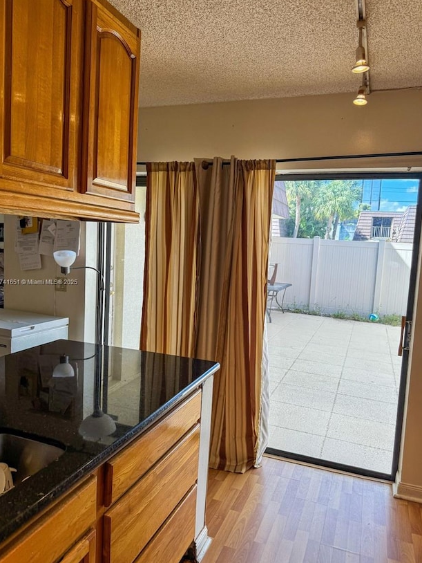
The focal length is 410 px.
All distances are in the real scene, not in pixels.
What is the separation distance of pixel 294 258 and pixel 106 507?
2134 mm

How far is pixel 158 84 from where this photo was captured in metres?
2.64

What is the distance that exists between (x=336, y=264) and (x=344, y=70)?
1.22 meters

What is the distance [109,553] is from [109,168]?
1366 millimetres

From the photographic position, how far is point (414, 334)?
8.39 ft

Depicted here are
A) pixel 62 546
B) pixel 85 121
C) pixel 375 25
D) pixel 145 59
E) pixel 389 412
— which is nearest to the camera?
pixel 62 546

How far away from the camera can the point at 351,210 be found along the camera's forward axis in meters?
2.82

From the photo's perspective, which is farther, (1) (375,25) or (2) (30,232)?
(2) (30,232)

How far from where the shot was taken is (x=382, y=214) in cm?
273

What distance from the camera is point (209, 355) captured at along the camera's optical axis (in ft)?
9.53

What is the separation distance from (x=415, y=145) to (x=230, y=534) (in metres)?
2.45

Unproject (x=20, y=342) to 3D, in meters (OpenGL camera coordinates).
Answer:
(-1.28, -0.41, -2.77)

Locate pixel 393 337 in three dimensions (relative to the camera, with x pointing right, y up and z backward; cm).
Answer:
(124, -38, -282)

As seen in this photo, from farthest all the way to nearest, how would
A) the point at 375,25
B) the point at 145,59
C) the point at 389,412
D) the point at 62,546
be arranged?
the point at 389,412, the point at 145,59, the point at 375,25, the point at 62,546

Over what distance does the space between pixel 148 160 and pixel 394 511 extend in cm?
283

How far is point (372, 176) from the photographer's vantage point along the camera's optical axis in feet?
8.93

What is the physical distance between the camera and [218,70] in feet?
7.80

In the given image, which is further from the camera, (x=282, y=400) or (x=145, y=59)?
(x=282, y=400)

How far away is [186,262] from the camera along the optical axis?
2.92 meters

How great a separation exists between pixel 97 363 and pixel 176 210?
133 centimetres

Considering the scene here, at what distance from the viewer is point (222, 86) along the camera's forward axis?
2.60 metres

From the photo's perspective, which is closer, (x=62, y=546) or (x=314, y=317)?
(x=62, y=546)

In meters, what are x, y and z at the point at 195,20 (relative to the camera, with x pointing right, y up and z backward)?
(-0.07, 1.17, -1.85)
